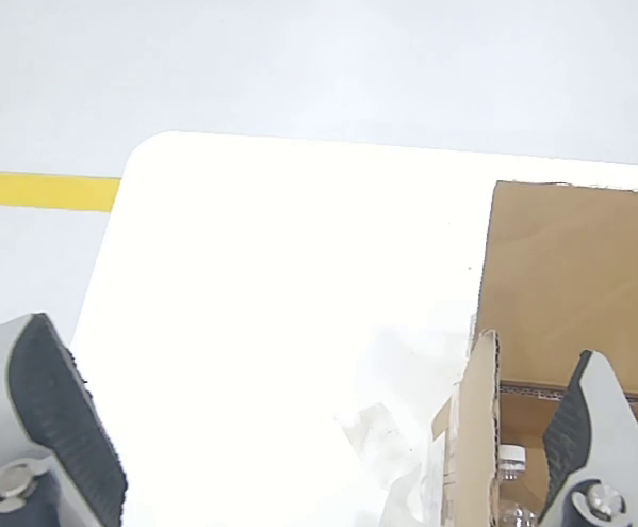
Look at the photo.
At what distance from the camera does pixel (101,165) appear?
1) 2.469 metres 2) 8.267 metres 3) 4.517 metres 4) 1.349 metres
4) 1.349 metres
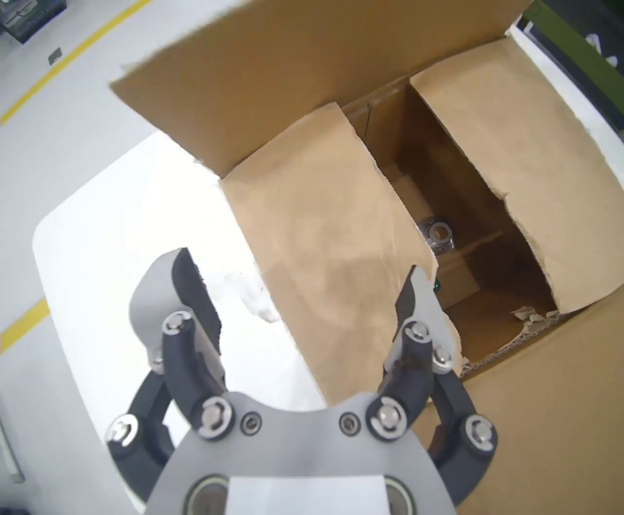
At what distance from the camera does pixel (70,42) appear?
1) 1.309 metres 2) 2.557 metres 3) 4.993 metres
1) 1.309 metres
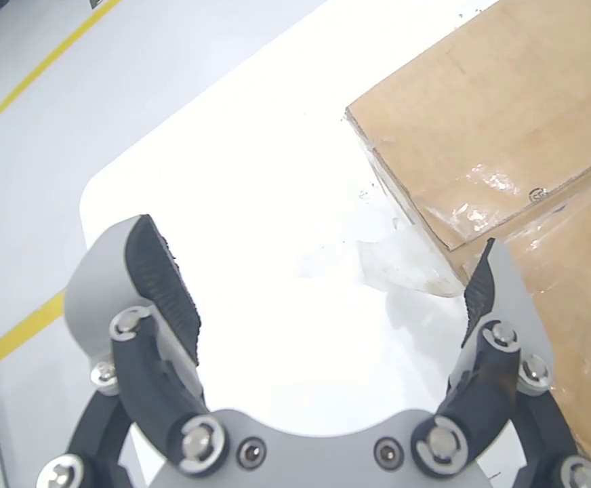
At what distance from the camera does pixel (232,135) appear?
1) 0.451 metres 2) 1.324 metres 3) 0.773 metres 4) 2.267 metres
1) 0.451 metres
